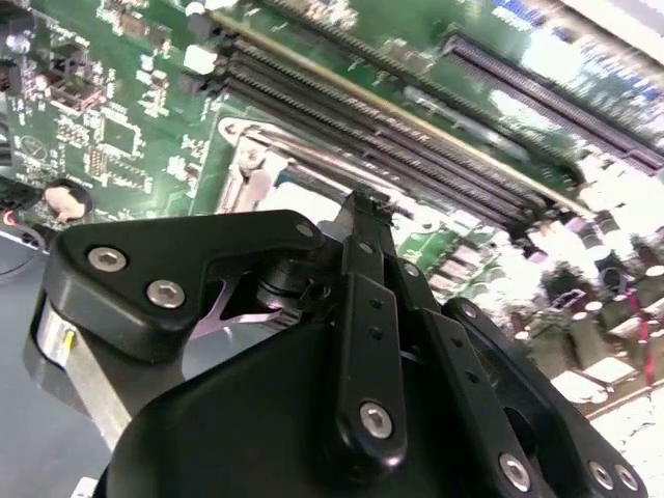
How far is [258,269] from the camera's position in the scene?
0.346ft

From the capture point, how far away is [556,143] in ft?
0.498

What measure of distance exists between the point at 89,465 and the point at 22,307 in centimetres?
8.7

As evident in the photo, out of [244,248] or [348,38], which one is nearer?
[244,248]

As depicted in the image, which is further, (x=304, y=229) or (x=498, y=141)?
(x=498, y=141)

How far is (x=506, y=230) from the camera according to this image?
17.4 centimetres

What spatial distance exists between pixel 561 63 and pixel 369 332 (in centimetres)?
11.6

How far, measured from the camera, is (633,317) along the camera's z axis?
7.14 inches

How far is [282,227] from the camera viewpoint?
0.107m

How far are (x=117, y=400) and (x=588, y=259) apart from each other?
0.192 metres

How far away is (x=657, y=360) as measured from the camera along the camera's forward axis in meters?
0.179

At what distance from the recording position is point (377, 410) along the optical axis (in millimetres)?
64

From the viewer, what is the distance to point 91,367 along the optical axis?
68mm

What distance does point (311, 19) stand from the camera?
0.453 ft

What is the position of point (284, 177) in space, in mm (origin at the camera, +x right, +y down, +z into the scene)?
(-19, -29, 175)

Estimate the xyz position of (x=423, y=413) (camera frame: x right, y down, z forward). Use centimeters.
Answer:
(1.8, 3.2, 7.8)

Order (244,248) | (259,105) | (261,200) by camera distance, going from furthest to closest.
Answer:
(261,200), (259,105), (244,248)

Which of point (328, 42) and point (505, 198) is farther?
point (505, 198)

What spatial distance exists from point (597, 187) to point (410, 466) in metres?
0.144

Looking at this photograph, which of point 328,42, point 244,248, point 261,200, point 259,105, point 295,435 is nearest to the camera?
point 295,435

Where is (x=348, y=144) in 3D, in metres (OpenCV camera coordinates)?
(0.007, -0.040, 0.163)

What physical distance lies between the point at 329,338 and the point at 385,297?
0.061ft

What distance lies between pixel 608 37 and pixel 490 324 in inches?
3.83
